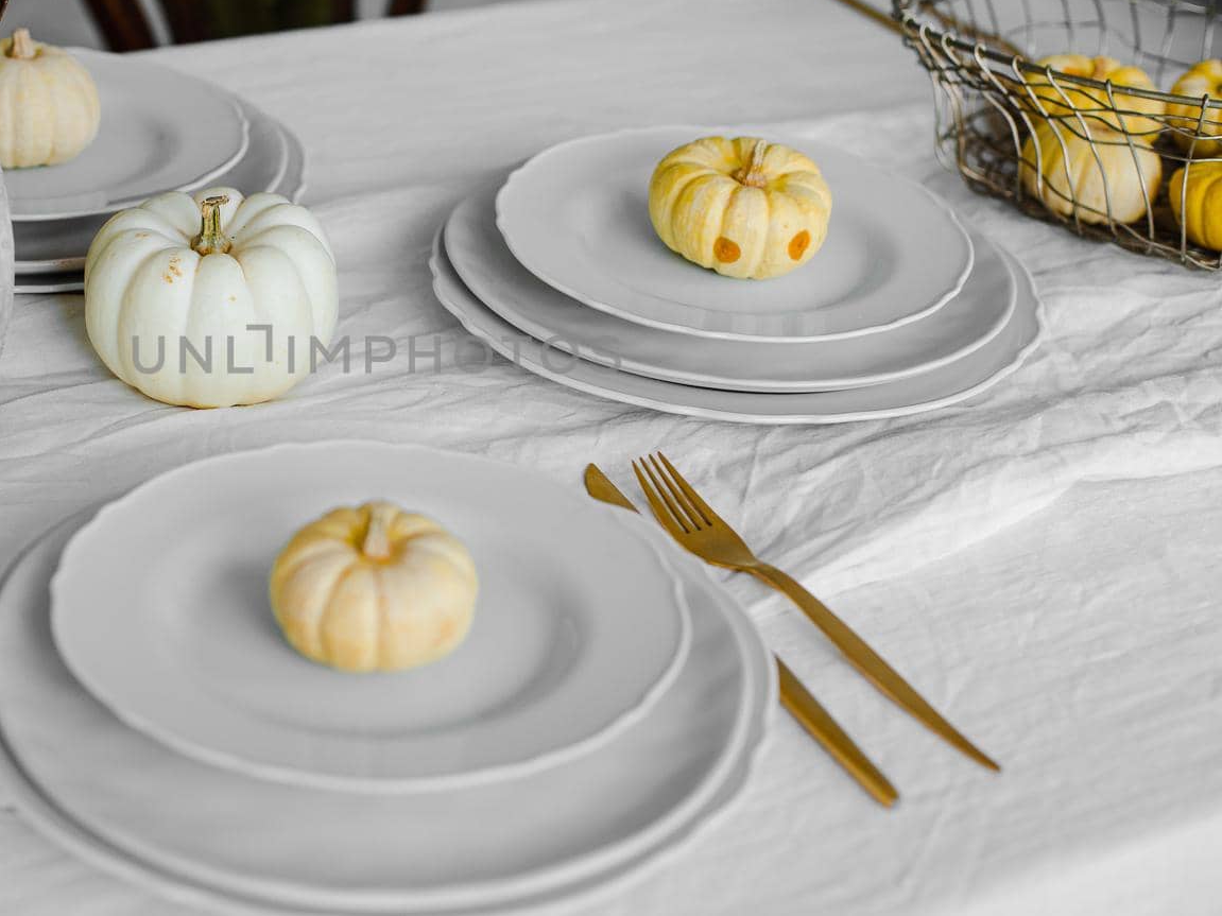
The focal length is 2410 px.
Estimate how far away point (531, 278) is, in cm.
106.4
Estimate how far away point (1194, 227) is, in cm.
110.1
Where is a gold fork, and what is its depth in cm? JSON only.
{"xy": [742, 558], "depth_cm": 88.8}
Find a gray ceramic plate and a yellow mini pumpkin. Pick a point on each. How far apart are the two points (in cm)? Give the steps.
Gray ceramic plate: at (377, 726), depth ≈ 76.7 cm
Yellow mini pumpkin: at (373, 589), depth ≈ 77.0 cm
Difference across the image ≈ 4.3 cm
Depth difference = 77.0 - 76.7 = 0.3 cm
Straight-line distance = √(difference across the image² + depth difference²) = √(4.3² + 0.3²) = 4.3 cm
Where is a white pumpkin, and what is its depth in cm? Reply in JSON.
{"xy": [210, 296], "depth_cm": 95.6}
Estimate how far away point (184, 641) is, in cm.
79.6
